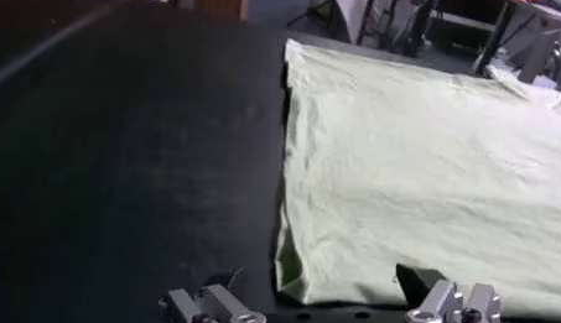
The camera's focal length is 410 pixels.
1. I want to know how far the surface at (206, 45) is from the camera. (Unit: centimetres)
53.2 centimetres
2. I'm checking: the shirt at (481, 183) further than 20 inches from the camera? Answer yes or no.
no
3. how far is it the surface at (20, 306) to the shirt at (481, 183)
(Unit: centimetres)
36.6 centimetres
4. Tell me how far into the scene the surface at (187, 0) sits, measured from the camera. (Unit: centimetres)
116.3 centimetres
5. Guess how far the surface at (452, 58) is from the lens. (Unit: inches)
139.9 inches
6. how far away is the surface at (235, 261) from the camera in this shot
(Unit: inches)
10.1 inches
